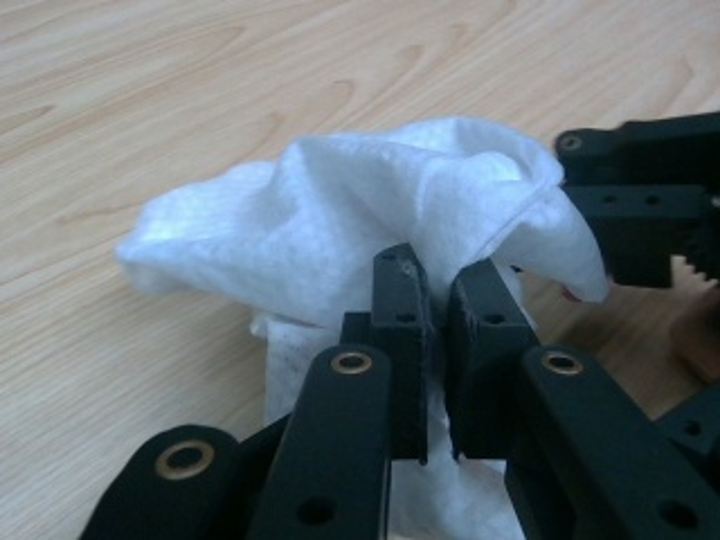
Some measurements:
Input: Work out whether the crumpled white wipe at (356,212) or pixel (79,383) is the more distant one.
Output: Pixel (79,383)
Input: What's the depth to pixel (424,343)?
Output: Approximately 0.078 m
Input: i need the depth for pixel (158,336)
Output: Approximately 0.165 m
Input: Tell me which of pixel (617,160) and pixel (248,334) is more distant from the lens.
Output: Pixel (248,334)
